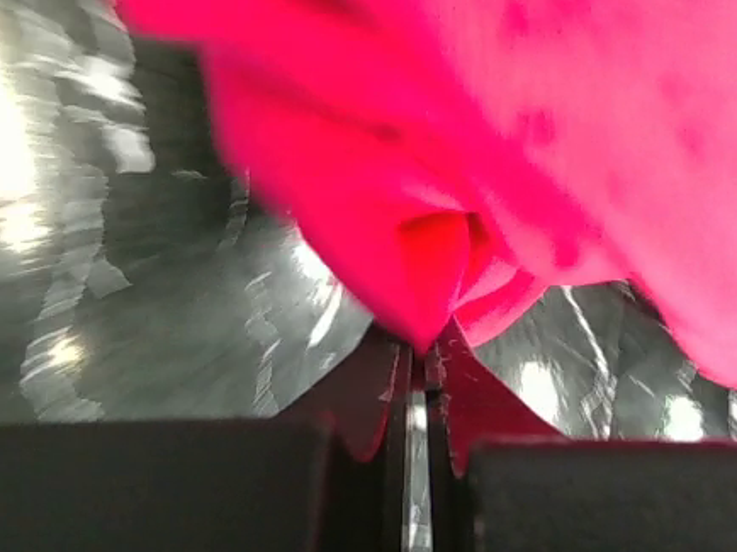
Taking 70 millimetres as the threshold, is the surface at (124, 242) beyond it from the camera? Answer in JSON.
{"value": true}
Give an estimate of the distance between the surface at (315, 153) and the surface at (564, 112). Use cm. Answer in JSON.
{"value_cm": 7.9}
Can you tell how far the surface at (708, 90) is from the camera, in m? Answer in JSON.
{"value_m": 0.190}
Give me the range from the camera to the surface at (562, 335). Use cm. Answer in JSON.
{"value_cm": 22.3}
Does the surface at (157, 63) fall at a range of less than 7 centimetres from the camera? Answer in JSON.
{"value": false}
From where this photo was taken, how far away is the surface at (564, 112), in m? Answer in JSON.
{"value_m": 0.174}
